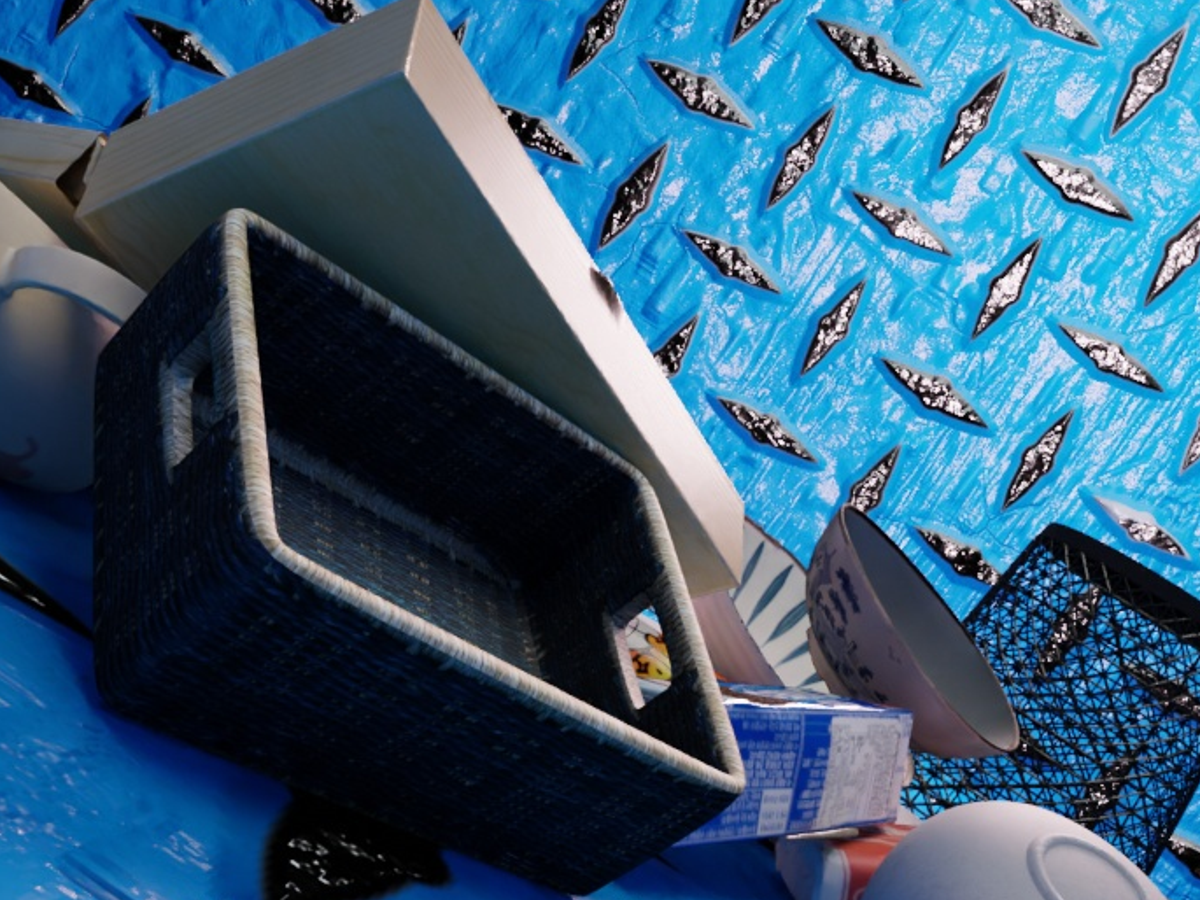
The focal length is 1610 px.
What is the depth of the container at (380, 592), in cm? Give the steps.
Edges: (94, 376), (735, 800)
Real span ~ 22.8 cm
Apparent span = sqrt((735 - 94)**2 + (800 - 376)**2) = 769 px
Depth = focal length * real span / apparent span = 1610 * 22.8 / 769 = 47.7 cm
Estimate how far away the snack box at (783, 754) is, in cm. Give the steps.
Edges: (677, 842), (909, 714)
Real span ~ 10.7 cm
Apparent span = sqrt((909 - 677)**2 + (842 - 714)**2) = 265 px
Depth = focal length * real span / apparent span = 1610 * 10.7 / 265 = 65.0 cm
